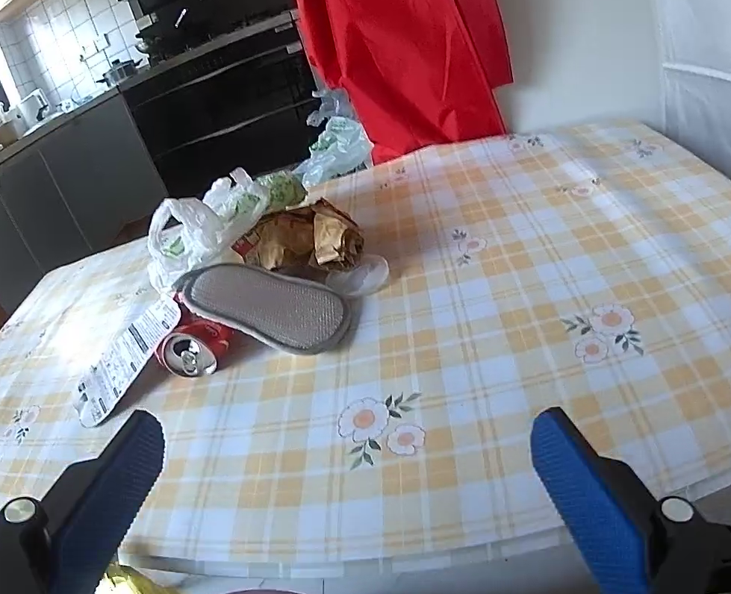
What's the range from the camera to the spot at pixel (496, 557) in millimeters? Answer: 231
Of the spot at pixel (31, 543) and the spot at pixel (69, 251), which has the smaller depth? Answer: spot at pixel (31, 543)
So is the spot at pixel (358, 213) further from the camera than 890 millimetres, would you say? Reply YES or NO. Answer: NO
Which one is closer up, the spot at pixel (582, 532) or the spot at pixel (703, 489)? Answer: spot at pixel (582, 532)
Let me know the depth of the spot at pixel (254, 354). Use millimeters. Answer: 430
